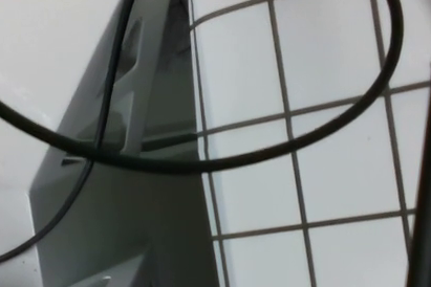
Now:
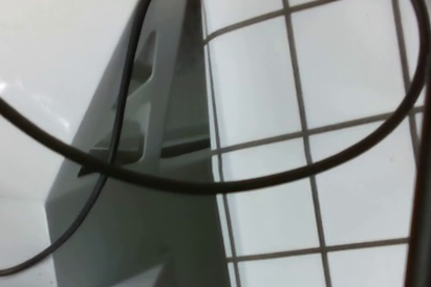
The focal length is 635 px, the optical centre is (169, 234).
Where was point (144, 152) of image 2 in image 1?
[125, 143]
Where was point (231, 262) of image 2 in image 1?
[216, 240]
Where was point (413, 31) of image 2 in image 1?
[386, 15]
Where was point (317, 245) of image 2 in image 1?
[299, 222]
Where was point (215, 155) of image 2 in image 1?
[201, 137]
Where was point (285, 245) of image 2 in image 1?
[269, 222]
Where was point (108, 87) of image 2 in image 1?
[94, 74]
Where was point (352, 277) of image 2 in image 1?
[333, 251]
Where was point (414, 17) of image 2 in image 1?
[390, 3]
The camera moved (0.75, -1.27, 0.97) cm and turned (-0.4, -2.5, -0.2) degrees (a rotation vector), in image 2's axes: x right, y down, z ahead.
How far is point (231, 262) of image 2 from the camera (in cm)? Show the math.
Same point in image 1: (216, 240)
Lens distortion: small
With the camera's turn undone = (216, 240) rotated by (0.4, 2.5, 0.2) degrees = (244, 236)
Disparity in y = 236 - 262 = -26 px
Pixels from centre = 236 - 234 = 2 px
Depth = (focal length * move down - pixels from centre * move ahead) / disparity = (635 * (-1.27) - 2 * 0.97) / (-26) = (-806.45 - 1.94) / (-26) = -808.39 / (-26) = 31.1 cm
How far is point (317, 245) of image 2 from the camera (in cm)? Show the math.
Same point in image 1: (299, 222)
Lens distortion: small
With the camera's turn undone = (299, 222) rotated by (0.4, 2.5, 0.2) degrees = (328, 218)
Disparity in y = 218 - 245 = -27 px
Pixels from centre = 218 - 234 = -16 px
Depth = (focal length * move down - pixels from centre * move ahead) / disparity = (635 * (-1.27) - (-16) * 0.97) / (-27) = (-806.45 - (-15.52)) / (-27) = -790.93 / (-27) = 29.3 cm
